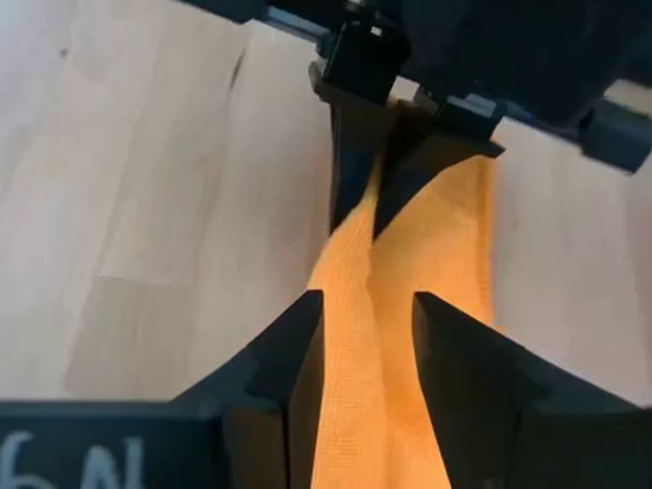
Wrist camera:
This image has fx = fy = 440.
The depth of the surface at (63,243) is 196 mm.
The real-world distance between the surface at (63,243) and the surface at (644,250) is approximately 315 mm.
The estimated distance from the surface at (330,21) to the surface at (557,219) is 183 mm.
Seen from the camera, the surface at (372,57) lies at a depth of 151 mm.
